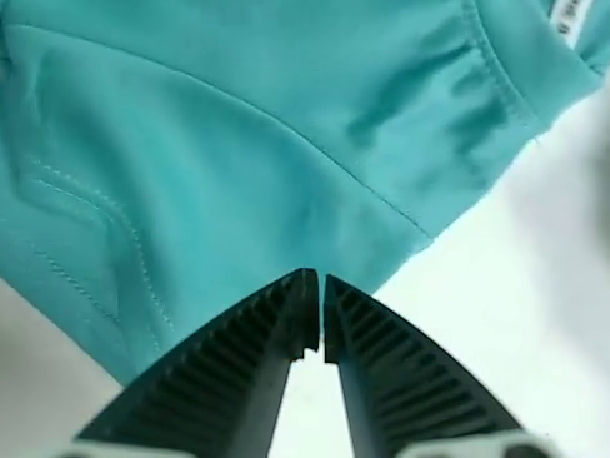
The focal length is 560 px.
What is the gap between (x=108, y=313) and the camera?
184 mm

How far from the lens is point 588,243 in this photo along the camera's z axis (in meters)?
0.194

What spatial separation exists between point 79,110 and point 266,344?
0.333 feet

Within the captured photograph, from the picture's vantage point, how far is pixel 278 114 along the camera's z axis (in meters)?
0.173

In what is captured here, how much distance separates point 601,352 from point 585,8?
0.121 m

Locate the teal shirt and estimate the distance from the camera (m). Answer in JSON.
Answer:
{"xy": [250, 95], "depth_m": 0.172}

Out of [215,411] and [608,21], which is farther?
[608,21]

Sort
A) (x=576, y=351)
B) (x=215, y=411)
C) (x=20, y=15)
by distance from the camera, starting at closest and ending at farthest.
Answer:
(x=215, y=411), (x=20, y=15), (x=576, y=351)

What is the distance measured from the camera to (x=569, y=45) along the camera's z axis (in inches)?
6.55

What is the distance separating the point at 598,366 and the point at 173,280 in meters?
0.155

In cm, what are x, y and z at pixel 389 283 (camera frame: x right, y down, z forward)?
(2.9, 1.9, 19.1)

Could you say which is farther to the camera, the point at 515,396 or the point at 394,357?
the point at 515,396

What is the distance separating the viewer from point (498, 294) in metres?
0.195

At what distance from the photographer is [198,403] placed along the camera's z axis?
0.092 metres

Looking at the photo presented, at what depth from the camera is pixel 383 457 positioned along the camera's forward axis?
8.0 centimetres

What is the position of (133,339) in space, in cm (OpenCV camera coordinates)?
(-5.4, 3.5, 18.4)

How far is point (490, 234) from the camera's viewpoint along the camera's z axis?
7.52 inches

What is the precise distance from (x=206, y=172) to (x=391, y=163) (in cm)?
5.8
